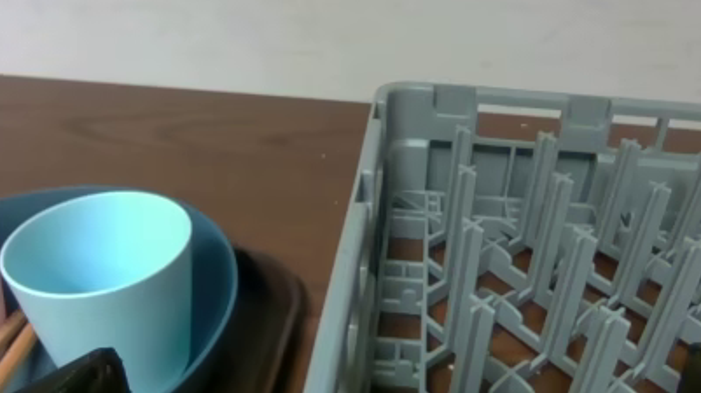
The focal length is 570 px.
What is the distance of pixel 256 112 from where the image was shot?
0.592 meters

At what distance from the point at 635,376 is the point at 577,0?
383 mm

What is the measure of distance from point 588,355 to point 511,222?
6.86 inches

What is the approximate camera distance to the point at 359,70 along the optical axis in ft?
1.975

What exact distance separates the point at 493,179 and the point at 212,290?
8.83 inches

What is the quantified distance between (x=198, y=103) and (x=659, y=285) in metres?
0.464

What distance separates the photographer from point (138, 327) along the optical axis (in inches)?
9.63

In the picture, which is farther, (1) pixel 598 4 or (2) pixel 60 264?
(1) pixel 598 4

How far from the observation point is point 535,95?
38.6 cm

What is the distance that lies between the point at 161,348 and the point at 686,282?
0.249 metres

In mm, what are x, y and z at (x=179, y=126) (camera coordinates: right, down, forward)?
(-164, -68, 558)

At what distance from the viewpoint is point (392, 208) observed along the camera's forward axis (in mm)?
412

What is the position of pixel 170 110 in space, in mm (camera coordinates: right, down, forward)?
(-182, -87, 589)

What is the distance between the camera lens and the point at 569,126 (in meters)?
0.390

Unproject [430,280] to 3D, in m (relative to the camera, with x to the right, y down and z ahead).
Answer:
(0.052, 0.053, 0.358)

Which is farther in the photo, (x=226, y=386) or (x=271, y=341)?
(x=271, y=341)

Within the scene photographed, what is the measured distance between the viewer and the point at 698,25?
530 mm

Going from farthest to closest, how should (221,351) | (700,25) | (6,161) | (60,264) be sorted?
(700,25) > (6,161) > (221,351) > (60,264)

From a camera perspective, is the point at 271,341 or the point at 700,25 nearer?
the point at 271,341

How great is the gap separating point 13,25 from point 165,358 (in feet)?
1.715

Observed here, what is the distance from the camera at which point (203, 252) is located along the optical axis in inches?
12.01

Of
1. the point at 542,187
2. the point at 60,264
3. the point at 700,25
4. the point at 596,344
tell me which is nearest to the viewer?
the point at 596,344

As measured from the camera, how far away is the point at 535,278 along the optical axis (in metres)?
0.345
